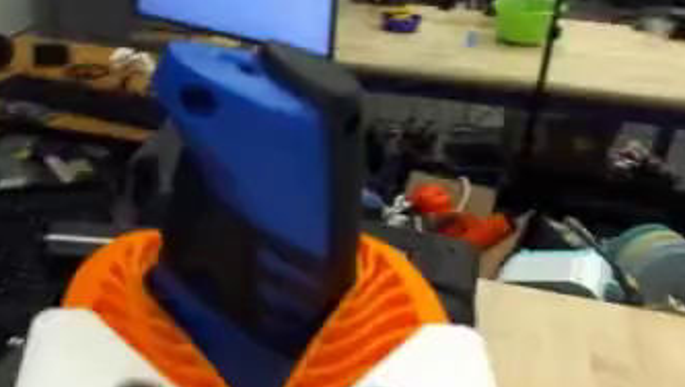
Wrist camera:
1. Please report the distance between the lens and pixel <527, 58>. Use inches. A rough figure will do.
94 inches
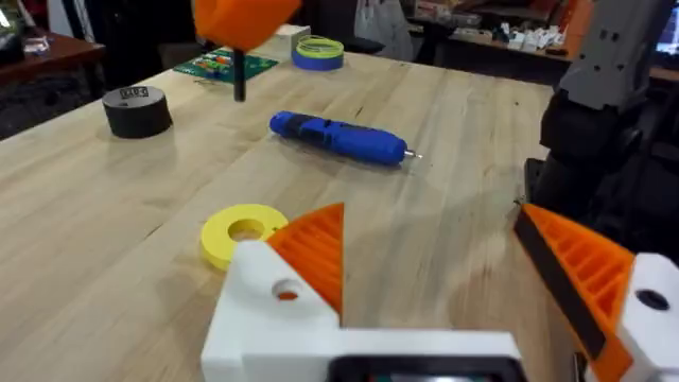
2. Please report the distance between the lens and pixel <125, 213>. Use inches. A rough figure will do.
17 inches
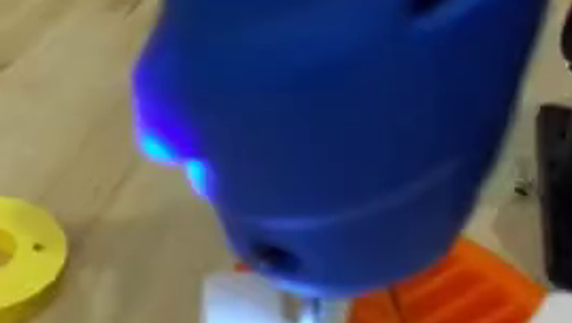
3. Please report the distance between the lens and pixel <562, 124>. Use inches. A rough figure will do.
23 inches
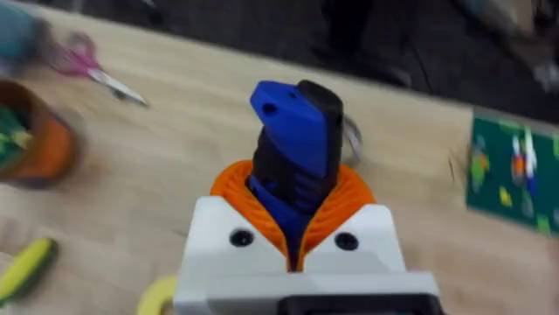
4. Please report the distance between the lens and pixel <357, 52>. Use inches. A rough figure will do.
60 inches
